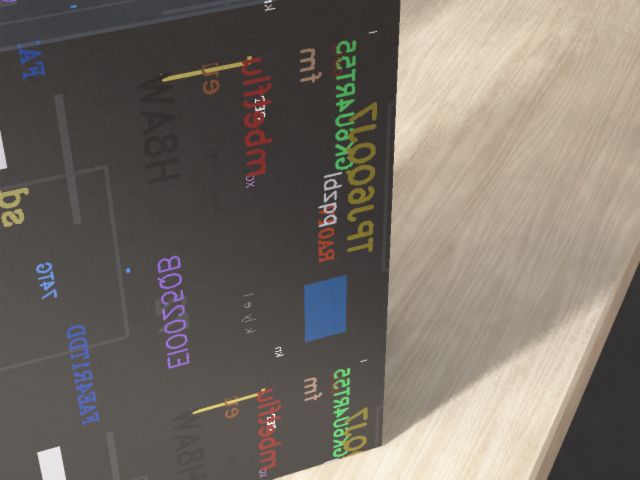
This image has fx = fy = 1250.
Is the spot at pixel (199, 118) farther from the camera than the spot at pixel (405, 144), or is it the other way around?
Answer:
spot at pixel (405, 144)
Is the spot at pixel (587, 390) farther from the camera than the spot at pixel (211, 359), or is it the other way around?
Answer:
spot at pixel (587, 390)
Is the spot at pixel (64, 237) farther from the camera than the spot at pixel (315, 357), or is it the other way around?
Answer:
spot at pixel (315, 357)
Check whether the distance from the camera to the spot at pixel (110, 35) is below 6.5 in. Reply YES or NO.
Answer:
NO
How far is the spot at pixel (211, 359) to the spot at pixel (405, 144) in inches? Number only.
Answer:
10.2
How far apart, point to point, are the spot at pixel (110, 35) and the spot at pixel (587, 390) in inches? Number only.
Answer:
39.3
